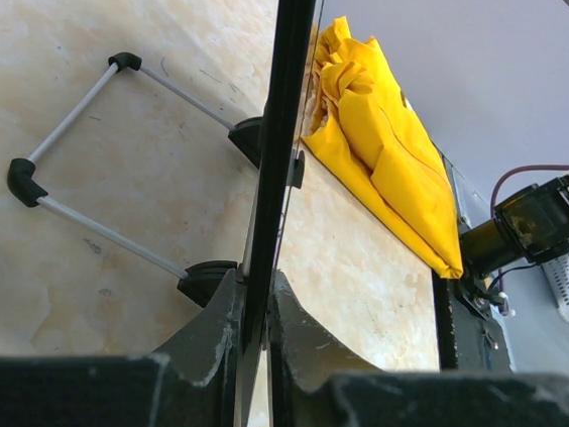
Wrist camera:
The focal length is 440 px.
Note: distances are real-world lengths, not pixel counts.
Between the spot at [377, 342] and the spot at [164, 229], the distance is 20.5 cm.
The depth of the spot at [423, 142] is 66.1 cm.
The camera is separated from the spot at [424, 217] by 49.0 cm.
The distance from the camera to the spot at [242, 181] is 34.0 cm.
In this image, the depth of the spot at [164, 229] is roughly 25.5 cm.
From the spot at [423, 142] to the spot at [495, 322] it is 26.8 cm.
